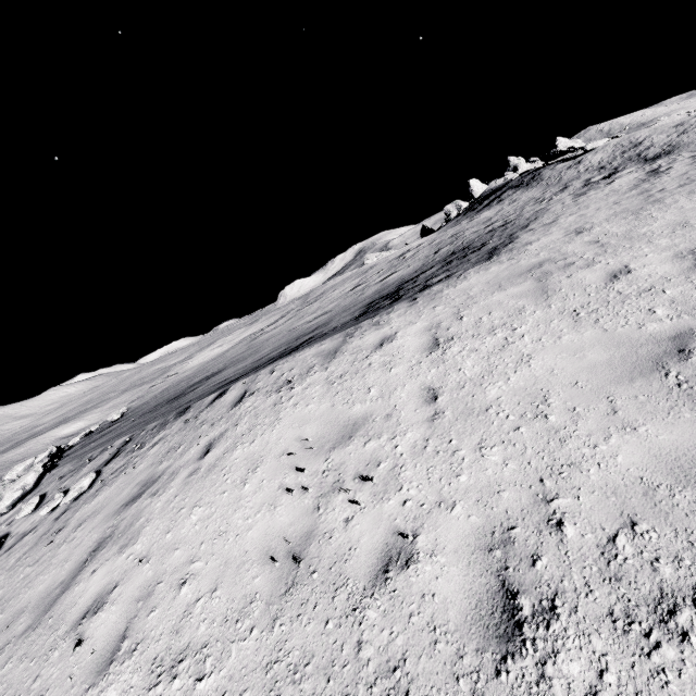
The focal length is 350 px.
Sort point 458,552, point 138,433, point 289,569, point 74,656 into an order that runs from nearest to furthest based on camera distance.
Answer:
point 458,552, point 289,569, point 74,656, point 138,433

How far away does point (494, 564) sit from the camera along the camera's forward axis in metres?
2.94

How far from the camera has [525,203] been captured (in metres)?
20.4

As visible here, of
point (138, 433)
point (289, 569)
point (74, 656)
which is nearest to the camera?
point (289, 569)

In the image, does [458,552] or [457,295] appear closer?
[458,552]

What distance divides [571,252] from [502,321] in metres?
3.21

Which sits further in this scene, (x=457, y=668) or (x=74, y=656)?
(x=74, y=656)

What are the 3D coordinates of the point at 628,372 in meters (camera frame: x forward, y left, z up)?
(4.01, -3.23, -0.28)

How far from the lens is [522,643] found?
8.02 feet

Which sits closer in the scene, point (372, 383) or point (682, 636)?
point (682, 636)

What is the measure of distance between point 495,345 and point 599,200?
10.0 m

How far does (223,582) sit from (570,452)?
13.1ft

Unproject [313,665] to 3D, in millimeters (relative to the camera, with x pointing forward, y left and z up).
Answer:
(2900, 286, -2642)

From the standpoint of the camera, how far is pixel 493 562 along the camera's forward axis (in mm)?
2955

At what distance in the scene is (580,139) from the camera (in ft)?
200

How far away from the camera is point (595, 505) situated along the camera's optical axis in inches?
117

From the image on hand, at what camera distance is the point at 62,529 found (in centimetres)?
682

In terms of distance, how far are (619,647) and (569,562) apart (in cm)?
55

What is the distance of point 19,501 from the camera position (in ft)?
31.2

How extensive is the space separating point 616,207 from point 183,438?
507 inches

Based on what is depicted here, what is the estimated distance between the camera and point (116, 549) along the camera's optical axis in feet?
17.3

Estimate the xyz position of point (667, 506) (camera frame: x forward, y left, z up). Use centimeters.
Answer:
(275, -252, -125)

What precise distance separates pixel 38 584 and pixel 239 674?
4858 millimetres
